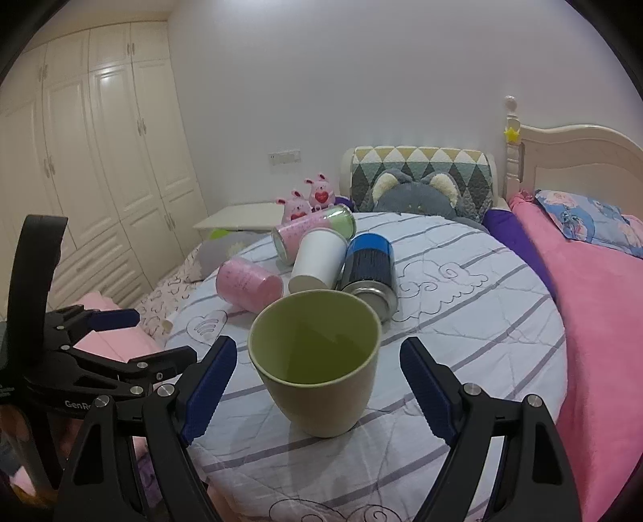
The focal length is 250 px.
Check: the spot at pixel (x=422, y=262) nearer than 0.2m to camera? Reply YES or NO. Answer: NO
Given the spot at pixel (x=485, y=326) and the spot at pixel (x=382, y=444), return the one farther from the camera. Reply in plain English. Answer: The spot at pixel (x=485, y=326) is the more distant one.
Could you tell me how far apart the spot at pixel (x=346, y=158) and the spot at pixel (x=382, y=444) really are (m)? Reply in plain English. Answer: About 1.192m, straight-line.
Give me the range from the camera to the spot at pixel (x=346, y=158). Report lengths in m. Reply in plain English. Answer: That's 1.114m.
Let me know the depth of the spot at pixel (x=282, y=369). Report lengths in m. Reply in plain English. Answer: Looks like 0.173m.
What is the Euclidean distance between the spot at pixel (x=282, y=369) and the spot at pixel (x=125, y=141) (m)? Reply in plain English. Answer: Roughly 1.955m in a straight line.
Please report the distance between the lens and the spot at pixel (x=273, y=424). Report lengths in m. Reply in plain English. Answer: Depth: 0.183m.
